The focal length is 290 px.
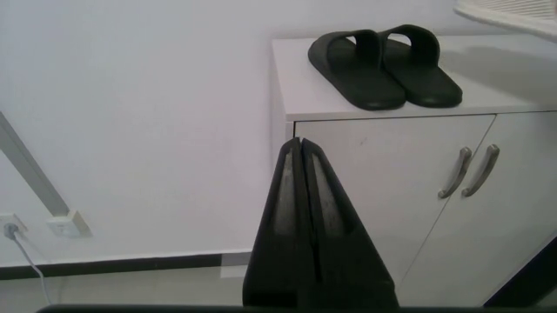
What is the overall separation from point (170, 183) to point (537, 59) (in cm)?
59.9

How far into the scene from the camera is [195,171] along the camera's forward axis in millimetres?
535

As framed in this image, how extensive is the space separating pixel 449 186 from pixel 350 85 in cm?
17.0

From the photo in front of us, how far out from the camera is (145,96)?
1.426 feet

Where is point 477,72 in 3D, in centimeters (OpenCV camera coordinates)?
(22.1, -9.7, 31.2)

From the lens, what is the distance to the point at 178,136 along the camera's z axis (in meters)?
0.483

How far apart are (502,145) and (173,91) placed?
42.5 centimetres

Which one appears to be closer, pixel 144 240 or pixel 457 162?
pixel 457 162

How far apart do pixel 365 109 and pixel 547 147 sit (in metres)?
0.220

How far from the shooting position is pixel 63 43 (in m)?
0.380

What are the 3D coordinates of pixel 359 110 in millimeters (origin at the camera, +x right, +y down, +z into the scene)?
(69, -41, 239)

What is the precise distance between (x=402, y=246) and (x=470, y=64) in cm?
24.3

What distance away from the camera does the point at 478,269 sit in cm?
45.6

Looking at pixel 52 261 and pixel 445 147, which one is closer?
pixel 445 147

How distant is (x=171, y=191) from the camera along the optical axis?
1.845 ft

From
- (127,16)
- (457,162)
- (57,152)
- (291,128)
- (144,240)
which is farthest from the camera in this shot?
(144,240)

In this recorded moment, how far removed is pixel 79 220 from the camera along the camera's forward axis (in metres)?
0.581

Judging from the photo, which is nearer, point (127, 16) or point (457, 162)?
point (457, 162)

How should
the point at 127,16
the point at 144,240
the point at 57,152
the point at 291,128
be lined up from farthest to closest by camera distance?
the point at 144,240 → the point at 57,152 → the point at 127,16 → the point at 291,128

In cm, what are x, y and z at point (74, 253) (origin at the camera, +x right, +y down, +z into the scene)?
(-47.3, 21.7, 65.6)

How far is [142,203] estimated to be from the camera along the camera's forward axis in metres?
0.574

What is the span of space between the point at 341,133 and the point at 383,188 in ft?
0.311

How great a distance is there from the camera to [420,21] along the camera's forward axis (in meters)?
0.412
